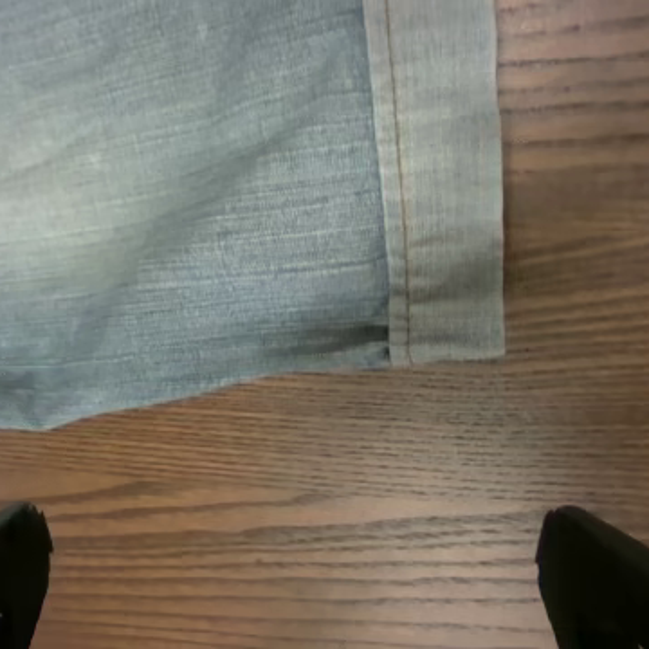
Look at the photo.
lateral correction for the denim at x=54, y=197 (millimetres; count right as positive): -91
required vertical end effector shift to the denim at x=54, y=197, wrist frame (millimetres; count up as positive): +22
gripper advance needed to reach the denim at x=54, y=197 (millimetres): 148
